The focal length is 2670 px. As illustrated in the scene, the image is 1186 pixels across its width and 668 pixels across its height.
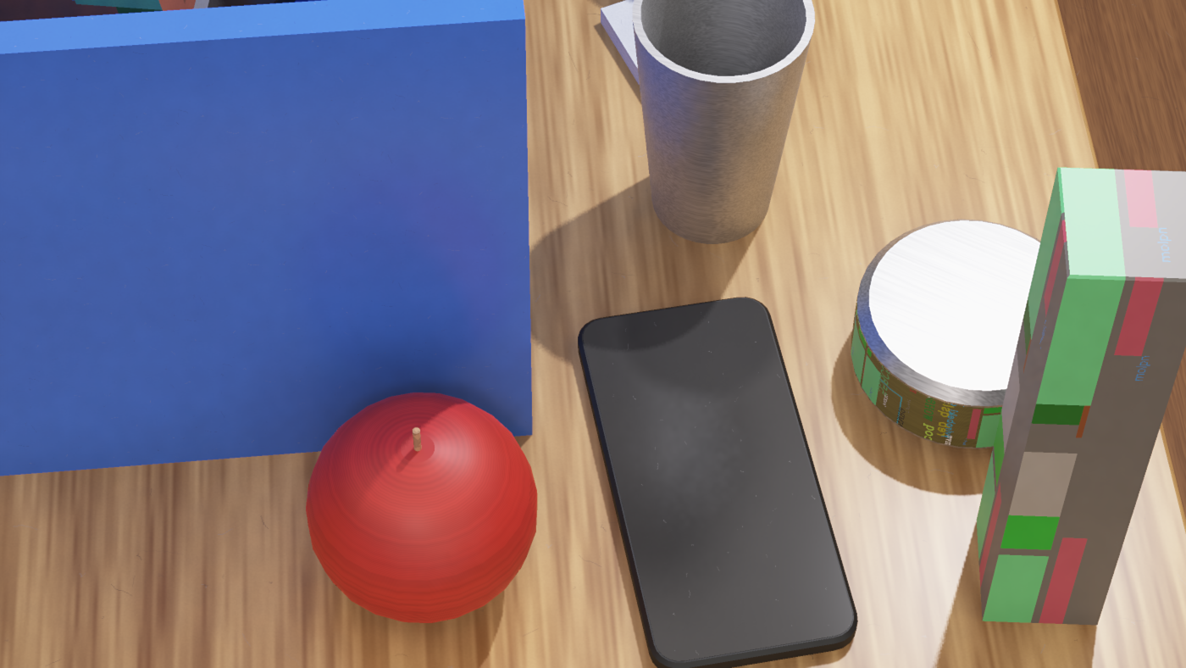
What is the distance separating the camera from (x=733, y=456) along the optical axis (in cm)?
95.8

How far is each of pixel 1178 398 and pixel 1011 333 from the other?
1102 millimetres

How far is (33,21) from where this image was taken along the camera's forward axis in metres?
0.794

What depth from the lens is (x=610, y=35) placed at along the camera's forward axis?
3.570ft

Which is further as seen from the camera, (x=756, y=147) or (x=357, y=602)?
(x=756, y=147)

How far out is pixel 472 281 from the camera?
0.896 m

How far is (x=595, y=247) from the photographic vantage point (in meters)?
1.025

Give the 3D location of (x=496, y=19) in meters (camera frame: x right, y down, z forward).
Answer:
(-0.029, -0.094, 0.796)

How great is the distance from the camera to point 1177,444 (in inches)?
78.53

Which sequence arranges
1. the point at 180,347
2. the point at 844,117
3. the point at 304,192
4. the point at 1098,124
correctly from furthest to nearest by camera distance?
1. the point at 1098,124
2. the point at 844,117
3. the point at 180,347
4. the point at 304,192

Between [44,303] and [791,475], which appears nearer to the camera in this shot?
[44,303]

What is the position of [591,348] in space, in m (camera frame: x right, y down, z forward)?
(0.000, 0.005, 0.986)

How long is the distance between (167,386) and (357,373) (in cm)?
6.6

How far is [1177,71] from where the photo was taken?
2.217 metres

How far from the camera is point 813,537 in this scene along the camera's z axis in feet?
3.077

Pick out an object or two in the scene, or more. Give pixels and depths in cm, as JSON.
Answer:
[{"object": "cup", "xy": [714, 117], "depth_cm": 95.5}, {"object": "can", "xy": [943, 327], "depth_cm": 96.0}]

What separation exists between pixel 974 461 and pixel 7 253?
13.85 inches

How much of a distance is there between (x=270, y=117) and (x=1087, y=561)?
309 millimetres
